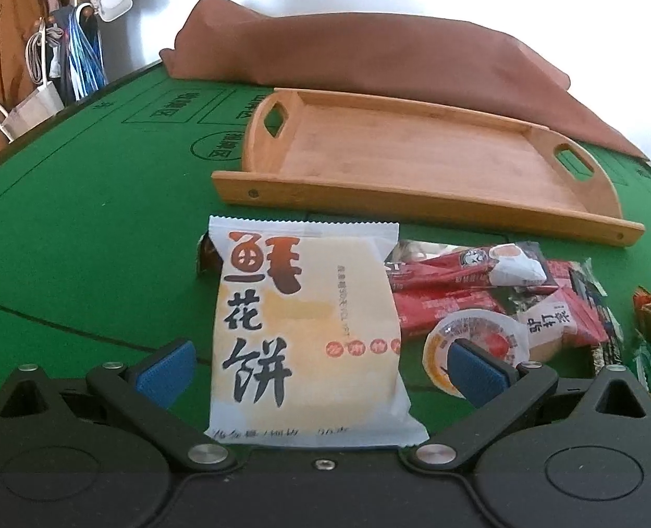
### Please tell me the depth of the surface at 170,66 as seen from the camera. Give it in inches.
24.7 inches

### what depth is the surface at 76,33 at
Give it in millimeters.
652 millimeters

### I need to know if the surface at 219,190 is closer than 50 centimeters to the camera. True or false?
true

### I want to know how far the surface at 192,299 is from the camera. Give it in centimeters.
21.6 centimeters

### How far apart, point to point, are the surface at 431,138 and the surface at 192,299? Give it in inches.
12.6 inches

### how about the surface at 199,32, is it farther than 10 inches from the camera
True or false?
true

